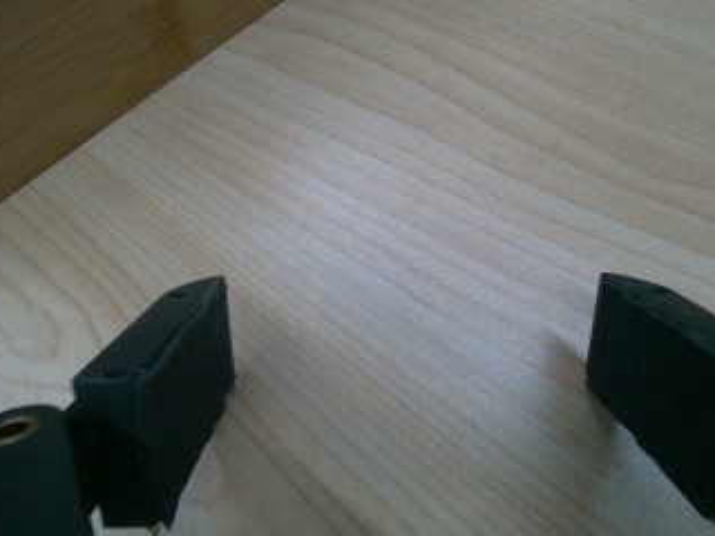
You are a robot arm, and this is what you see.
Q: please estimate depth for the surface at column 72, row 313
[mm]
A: 111 millimeters
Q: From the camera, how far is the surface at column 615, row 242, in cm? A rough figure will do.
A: 12 centimeters
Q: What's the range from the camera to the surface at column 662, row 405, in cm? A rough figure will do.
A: 7 centimeters
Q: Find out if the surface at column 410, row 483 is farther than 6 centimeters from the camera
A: Yes
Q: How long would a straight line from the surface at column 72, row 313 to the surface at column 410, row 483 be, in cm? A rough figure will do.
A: 8 centimeters
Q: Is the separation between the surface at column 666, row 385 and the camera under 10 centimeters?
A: Yes
